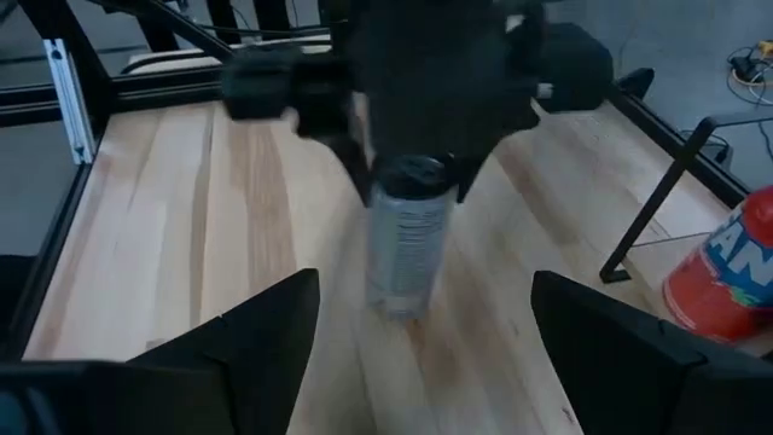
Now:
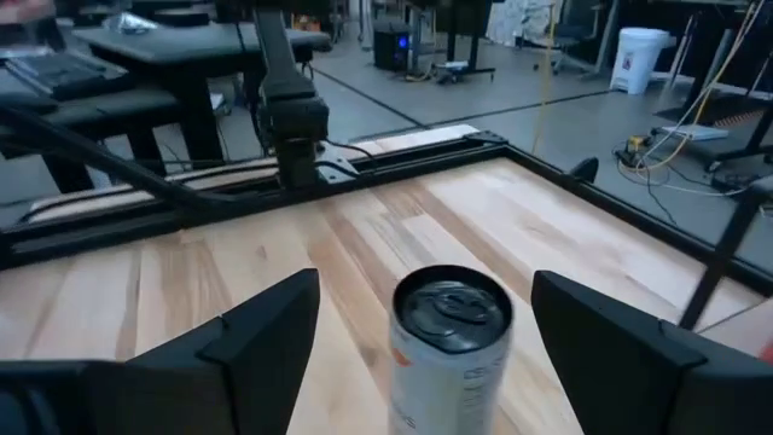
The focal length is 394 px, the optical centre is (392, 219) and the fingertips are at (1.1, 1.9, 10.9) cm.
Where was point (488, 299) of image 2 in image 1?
[440, 168]
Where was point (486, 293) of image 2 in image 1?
[442, 164]
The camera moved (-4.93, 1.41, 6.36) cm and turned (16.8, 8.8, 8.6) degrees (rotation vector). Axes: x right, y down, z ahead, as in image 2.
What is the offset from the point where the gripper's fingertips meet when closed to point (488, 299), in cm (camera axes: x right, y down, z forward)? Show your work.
Match in image 1: (440, 168)
Lens distortion: small
Corrected for the turn = (440, 168) rotated by (-16.8, -8.8, -8.6) degrees = (380, 282)
Disparity in x = 380 − 488 = -108 px
Pixels from centre = 380 − 392 = -12 px
Depth = (focal length × move right − pixels from centre × move ahead) / disparity = (394 × (-4.93) − (-12) × 6.36) / (-108) = (-1942.42 − (-76.32)) / (-108) = -1866.1 / (-108) = 17.3 cm
Right of the camera = (x − centre x) × depth / focal length = (488 − 392) × 17.3 / 394 = 4.2 cm
Down from the camera = (y − centre y) × depth / focal length = (299 − 219) × 17.3 / 394 = 3.5 cm
Offset = (right, down, depth) − fingertips = (4.2, 3.5, 17.3) − (1.1, 1.9, 10.9) = (3.1, 1.6, 6.4) cm
Is that point where the fingertips would close? no
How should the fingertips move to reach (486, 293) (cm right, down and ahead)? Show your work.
Match in image 1: (442, 164)
Lens distortion: small
Corrected for the turn = (442, 164) rotated by (-16.8, -8.8, -8.6) degrees = (381, 278)
Disparity in x = 381 − 486 = -105 px
Pixels from centre = 381 − 392 = -11 px
Depth = (focal length × move right − pixels from centre × move ahead) / disparity = (394 × (-4.93) − (-11) × 6.36) / (-105) = (-1942.42 − (-69.96)) / (-105) = -1872.46 / (-105) = 17.8 cm
Right of the camera = (x − centre x) × depth / focal length = (486 − 392) × 17.8 / 394 = 4.2 cm
Down from the camera = (y − centre y) × depth / focal length = (293 − 219) × 17.8 / 394 = 3.3 cm
Offset = (right, down, depth) − fingertips = (4.2, 3.3, 17.8) − (1.1, 1.9, 10.9) = (3.1, 1.4, 6.9) cm
Is that point where the fingertips would close? no
